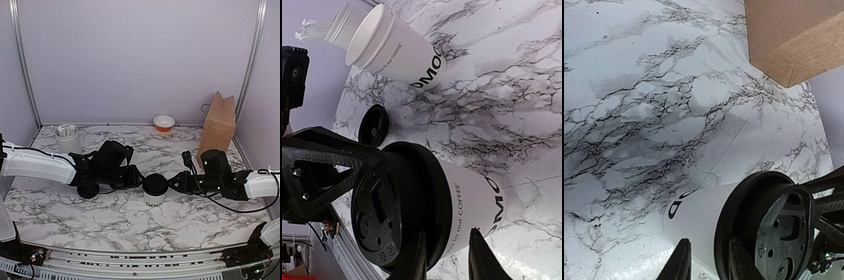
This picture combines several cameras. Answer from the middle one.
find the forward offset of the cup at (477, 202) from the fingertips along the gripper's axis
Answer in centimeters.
3.0cm
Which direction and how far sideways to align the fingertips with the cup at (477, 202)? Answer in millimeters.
19mm right
